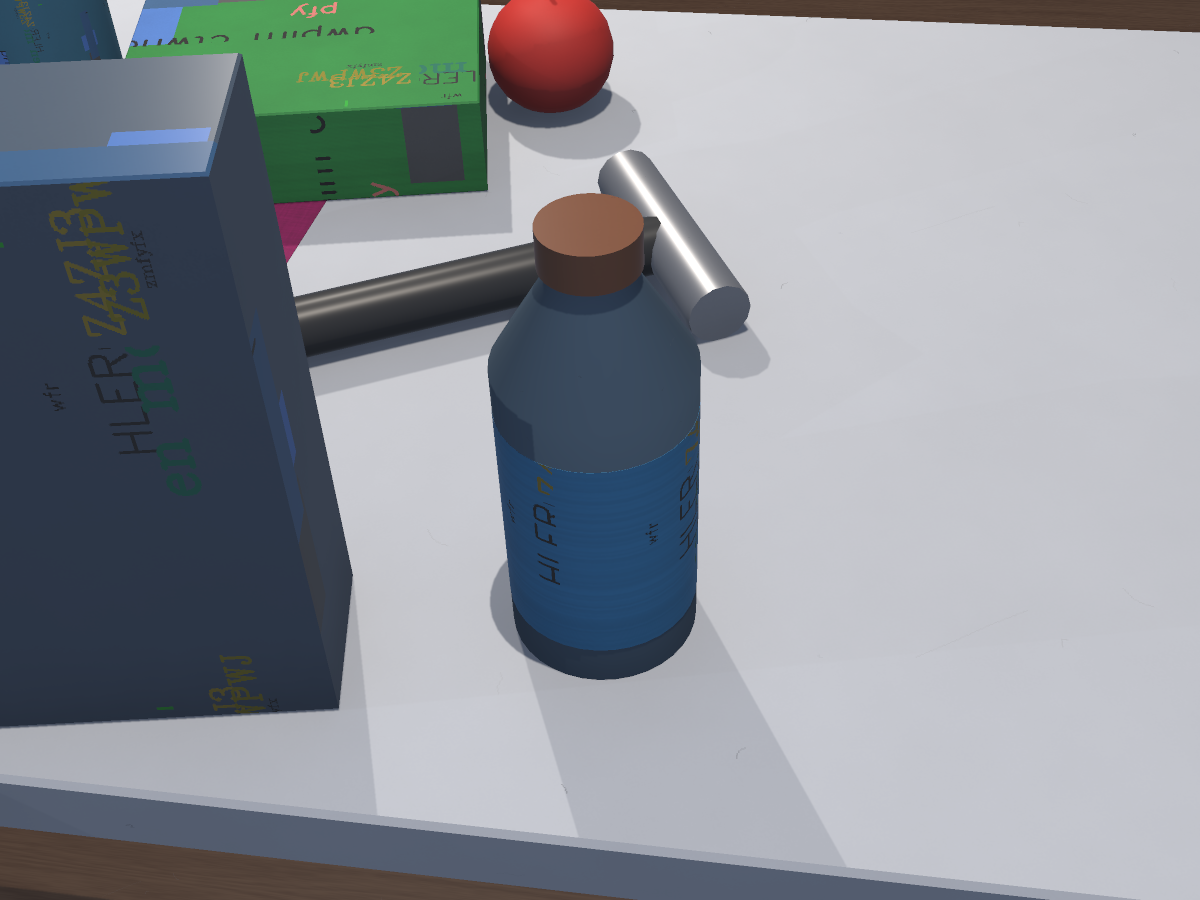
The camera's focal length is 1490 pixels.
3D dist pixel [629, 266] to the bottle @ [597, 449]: 0.052 meters.
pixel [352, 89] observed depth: 0.676 meters.
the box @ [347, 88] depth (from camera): 0.677 meters.
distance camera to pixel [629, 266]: 0.398 meters.
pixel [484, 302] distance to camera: 0.612 meters.
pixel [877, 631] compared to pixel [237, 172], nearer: Pixel [237, 172].
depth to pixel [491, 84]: 0.771 meters.
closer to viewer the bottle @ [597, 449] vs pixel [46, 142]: Pixel [46, 142].
